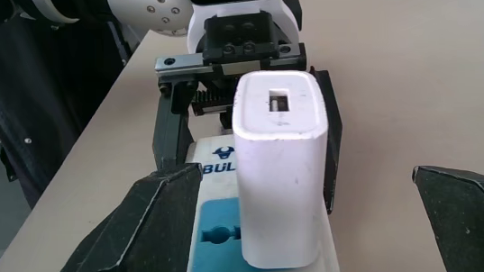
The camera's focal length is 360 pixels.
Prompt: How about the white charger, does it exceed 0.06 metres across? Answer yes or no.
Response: No.

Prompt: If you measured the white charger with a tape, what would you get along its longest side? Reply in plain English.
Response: around 0.061 metres

